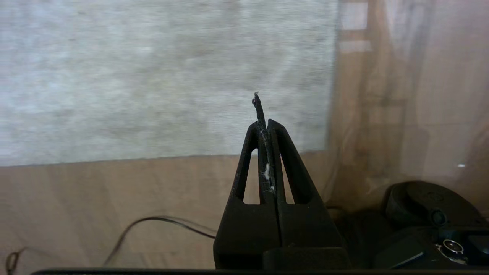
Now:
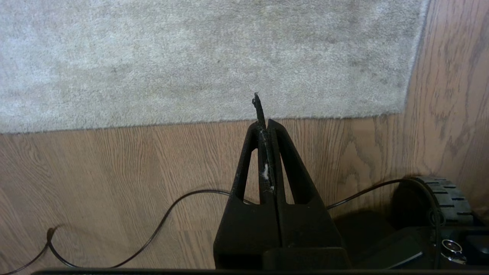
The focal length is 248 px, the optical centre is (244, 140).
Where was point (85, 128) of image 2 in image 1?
[37, 164]
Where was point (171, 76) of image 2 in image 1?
[109, 120]
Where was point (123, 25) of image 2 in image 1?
[61, 76]
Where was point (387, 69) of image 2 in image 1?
[304, 114]
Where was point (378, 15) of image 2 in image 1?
[289, 67]
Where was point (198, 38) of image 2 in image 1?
[129, 87]
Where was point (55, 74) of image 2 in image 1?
[4, 118]
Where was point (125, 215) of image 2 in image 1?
[83, 239]
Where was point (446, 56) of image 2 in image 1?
[359, 99]
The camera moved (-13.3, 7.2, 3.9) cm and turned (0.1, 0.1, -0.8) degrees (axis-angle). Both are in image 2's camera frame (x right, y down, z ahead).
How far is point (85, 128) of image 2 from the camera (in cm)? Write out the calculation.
In image 1: (37, 164)
Lens distortion: small
With the camera's turn undone = (37, 164) rotated by (-0.1, -0.1, 0.8) degrees = (36, 162)
Shift in x = 36 - 85 = -49 px
Pixels from centre = 36 - 244 = -208 px
Depth = (focal length * move right - pixels from centre * move ahead) / shift = (248 * (-13.3) - (-208) * 3.9) / (-49) = (-3298.4 - (-811.2)) / (-49) = -2487.2 / (-49) = 50.8 cm
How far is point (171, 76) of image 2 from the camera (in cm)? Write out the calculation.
In image 1: (109, 120)
Lens distortion: small
With the camera's turn undone = (109, 120) rotated by (-0.1, -0.1, 0.8) degrees = (109, 119)
Shift in x = 109 - 171 = -62 px
Pixels from centre = 109 - 244 = -135 px
Depth = (focal length * move right - pixels from centre * move ahead) / shift = (248 * (-13.3) - (-135) * 3.9) / (-62) = (-3298.4 - (-526.5)) / (-62) = -2771.9 / (-62) = 44.7 cm
